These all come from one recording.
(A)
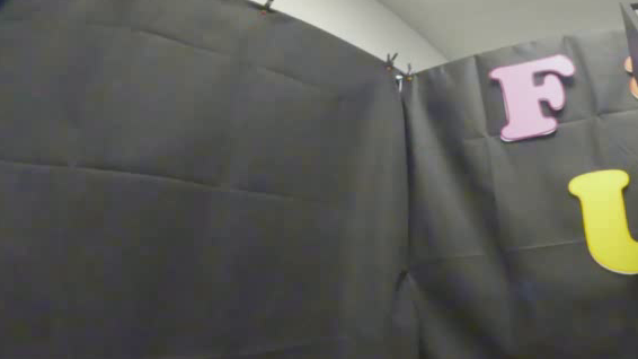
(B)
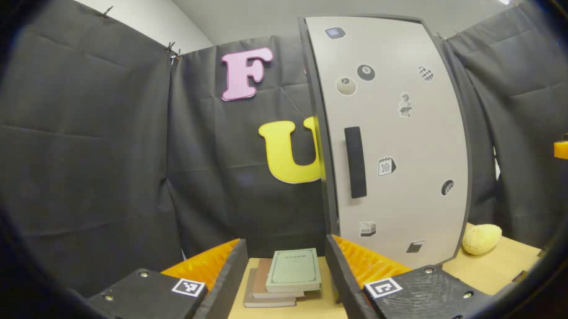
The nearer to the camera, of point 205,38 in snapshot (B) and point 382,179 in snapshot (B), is point 382,179 in snapshot (B).
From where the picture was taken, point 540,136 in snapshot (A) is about 0.926m away.
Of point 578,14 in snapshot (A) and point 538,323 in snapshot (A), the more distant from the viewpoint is point 578,14 in snapshot (A).
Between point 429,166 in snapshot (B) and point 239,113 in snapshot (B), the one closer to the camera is point 429,166 in snapshot (B).
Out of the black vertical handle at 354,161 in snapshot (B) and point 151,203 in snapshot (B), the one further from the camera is point 151,203 in snapshot (B).
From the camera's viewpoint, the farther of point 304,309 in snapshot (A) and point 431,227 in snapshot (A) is point 431,227 in snapshot (A).
